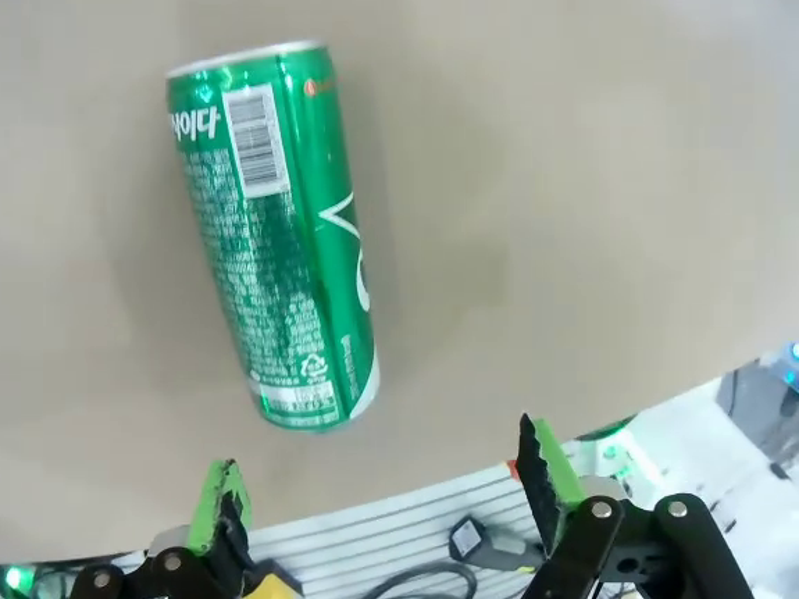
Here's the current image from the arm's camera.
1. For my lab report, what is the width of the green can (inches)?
1.9
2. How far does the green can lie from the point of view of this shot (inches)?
5.6
